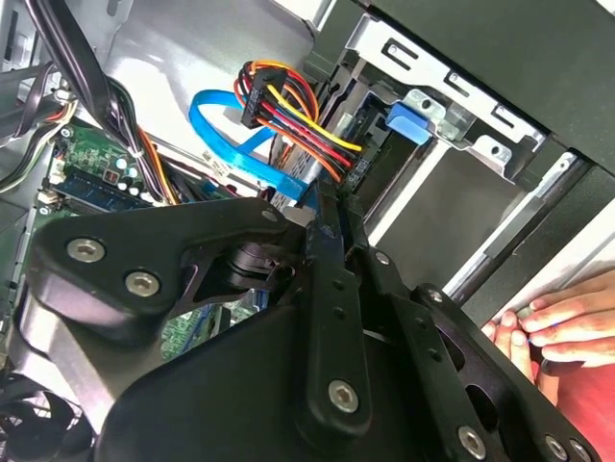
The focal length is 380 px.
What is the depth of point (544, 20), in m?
0.117
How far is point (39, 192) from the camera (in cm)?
28.2
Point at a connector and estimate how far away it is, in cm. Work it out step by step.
Position in the image: (265, 77)
Opposite edges: (252, 128), (273, 68)
Apparent size = √((273 - 252)² + (128 - 68)²) = 64 px
Actual size ≈ 2.5 cm
Distance = focal length × actual size / apparent size = 380 × 2.5 / 64 = 14.8 cm
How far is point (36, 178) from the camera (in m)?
0.302
